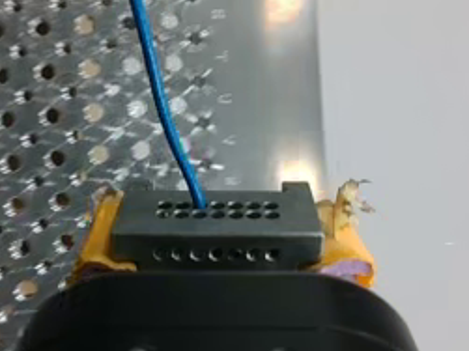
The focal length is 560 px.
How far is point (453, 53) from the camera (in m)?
0.294
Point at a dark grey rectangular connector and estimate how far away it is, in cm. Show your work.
Location: (256, 228)
Edge pixels: (114, 226), (318, 226)
Size in pixels = 318 - 114 = 204 px
Physical size: about 4.1 cm
Depth = focal length * physical size / size in pixels = 560 * 4.1 / 204 = 11.3 cm
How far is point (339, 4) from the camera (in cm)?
28.2
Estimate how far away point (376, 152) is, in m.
0.294
